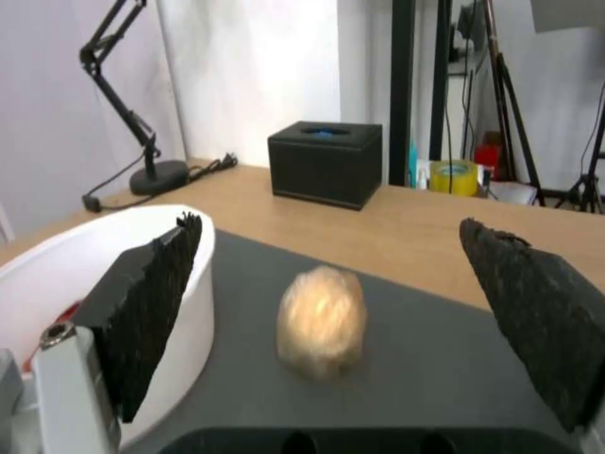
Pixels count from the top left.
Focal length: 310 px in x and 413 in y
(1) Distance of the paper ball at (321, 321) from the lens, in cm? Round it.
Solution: 28 cm.
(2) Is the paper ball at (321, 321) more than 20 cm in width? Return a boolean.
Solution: False
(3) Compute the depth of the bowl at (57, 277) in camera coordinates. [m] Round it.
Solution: 0.35 m.
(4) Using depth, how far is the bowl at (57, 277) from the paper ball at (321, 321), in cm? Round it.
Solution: 31 cm.
